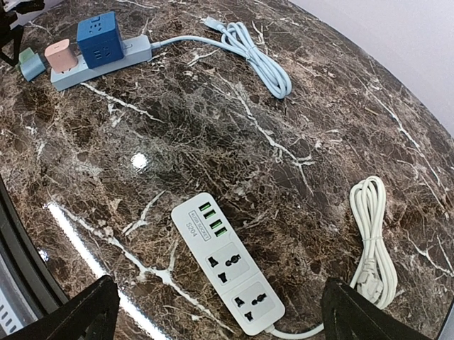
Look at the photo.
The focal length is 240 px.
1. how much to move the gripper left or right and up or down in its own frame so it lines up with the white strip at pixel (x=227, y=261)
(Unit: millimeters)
6 millimeters right, 95 millimeters down
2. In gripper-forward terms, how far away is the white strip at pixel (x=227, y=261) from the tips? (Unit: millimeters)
108 millimeters
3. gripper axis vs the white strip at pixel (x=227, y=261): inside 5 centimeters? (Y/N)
N
